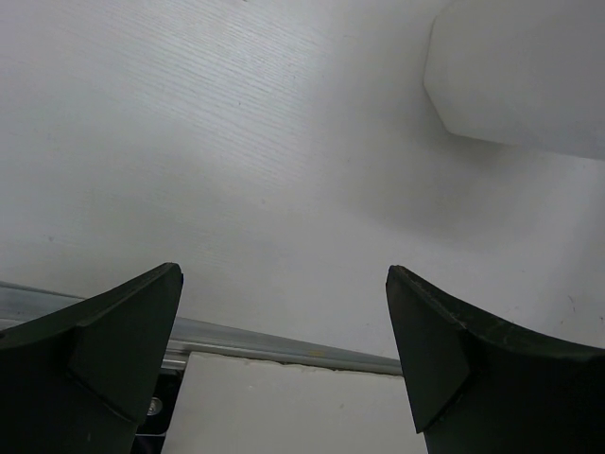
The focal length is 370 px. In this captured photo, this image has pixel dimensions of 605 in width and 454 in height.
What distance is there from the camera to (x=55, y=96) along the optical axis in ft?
0.96

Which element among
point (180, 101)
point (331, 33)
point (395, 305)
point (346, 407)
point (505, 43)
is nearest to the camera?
point (395, 305)

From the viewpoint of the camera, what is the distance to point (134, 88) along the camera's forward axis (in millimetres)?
307

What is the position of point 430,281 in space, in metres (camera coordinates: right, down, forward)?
(0.165, 0.062, 0.451)

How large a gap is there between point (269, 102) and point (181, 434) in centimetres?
35.1

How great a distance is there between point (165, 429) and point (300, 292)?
7.78 inches

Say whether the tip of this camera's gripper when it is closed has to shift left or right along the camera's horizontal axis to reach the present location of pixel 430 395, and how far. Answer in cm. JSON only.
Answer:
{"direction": "right", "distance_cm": 4.3}

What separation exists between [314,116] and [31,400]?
33.2cm

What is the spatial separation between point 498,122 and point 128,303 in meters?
0.34

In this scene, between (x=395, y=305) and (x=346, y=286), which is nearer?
(x=395, y=305)

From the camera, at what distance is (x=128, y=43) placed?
0.30 m

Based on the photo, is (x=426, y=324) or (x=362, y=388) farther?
(x=362, y=388)

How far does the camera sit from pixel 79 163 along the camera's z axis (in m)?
0.31

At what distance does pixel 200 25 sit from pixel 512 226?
428 mm

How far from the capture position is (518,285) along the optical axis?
49.9 cm

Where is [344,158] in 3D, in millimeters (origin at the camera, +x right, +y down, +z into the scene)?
(50, -74, 380)

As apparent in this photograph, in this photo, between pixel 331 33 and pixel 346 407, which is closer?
pixel 331 33

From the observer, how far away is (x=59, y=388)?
0.249 feet

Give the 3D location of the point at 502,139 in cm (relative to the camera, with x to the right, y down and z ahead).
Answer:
(19.5, -8.6, 34.6)

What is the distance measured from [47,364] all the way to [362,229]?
1.167ft

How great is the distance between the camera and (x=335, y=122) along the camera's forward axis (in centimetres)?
36.8

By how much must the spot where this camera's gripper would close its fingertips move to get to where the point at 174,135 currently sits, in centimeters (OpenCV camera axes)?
(-10.1, -10.0, 17.6)

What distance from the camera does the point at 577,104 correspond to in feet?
0.80

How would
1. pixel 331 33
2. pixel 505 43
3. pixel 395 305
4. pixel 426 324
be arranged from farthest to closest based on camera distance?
pixel 331 33, pixel 505 43, pixel 395 305, pixel 426 324

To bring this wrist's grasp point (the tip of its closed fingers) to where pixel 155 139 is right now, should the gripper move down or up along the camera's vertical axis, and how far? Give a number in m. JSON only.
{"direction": "up", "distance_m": 0.096}

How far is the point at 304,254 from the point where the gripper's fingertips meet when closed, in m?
0.24

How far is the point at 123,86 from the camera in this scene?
305mm
